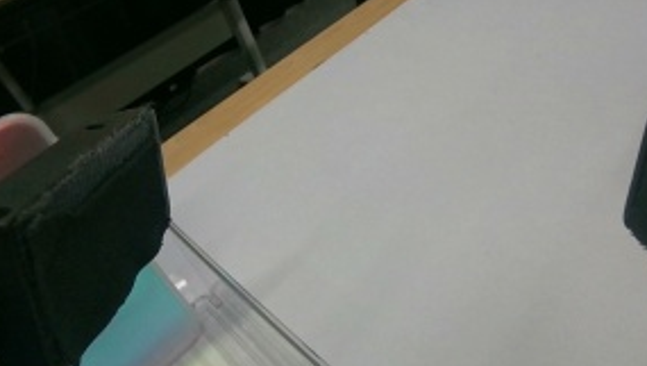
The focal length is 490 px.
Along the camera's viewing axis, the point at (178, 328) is 27.9 cm out.
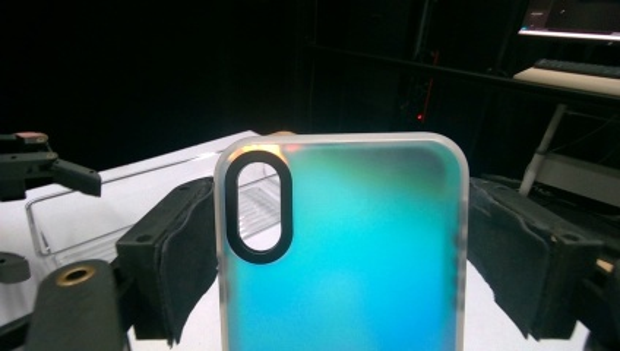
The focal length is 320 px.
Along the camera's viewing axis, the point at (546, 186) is 170.9 cm out.
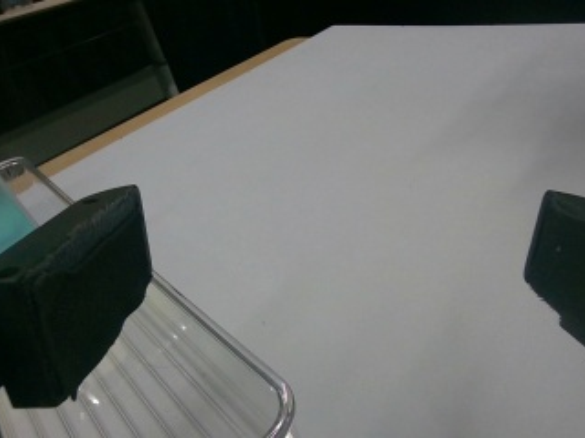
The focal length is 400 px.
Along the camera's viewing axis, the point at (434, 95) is 37.9 cm out.
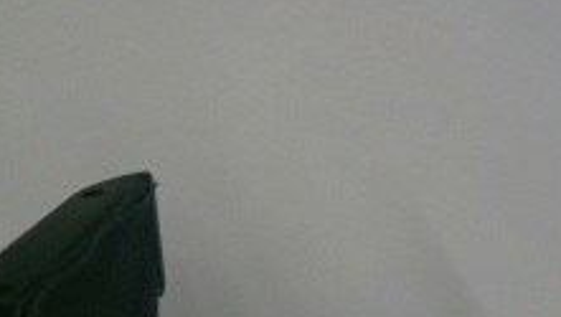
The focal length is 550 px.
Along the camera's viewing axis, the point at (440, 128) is 21.8 cm out.
